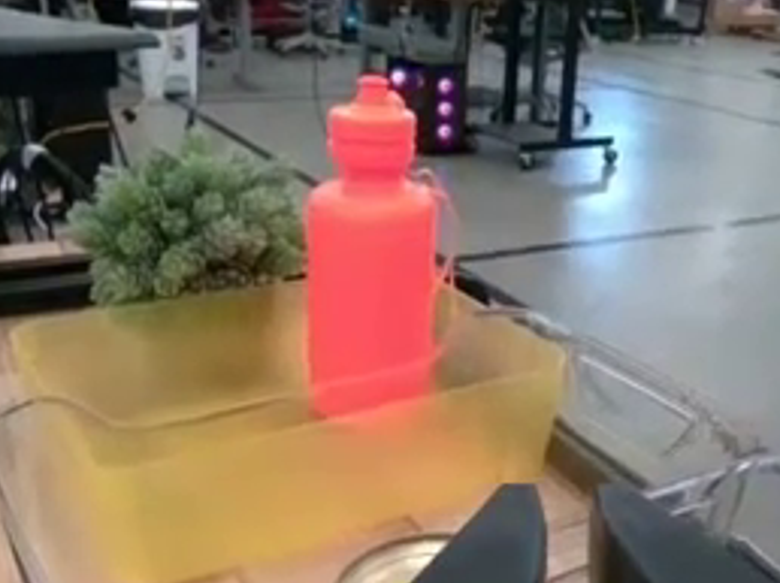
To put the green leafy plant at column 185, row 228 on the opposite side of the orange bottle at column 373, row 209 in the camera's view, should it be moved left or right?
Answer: Right
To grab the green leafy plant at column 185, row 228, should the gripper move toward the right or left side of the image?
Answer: Left
